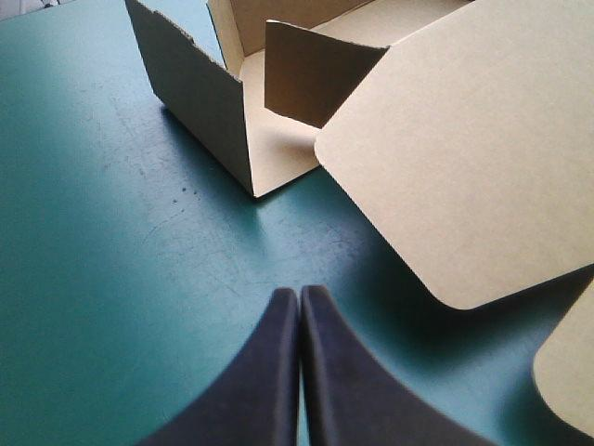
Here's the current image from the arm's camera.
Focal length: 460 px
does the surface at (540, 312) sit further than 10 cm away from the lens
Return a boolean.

True

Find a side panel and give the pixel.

(200, 92)

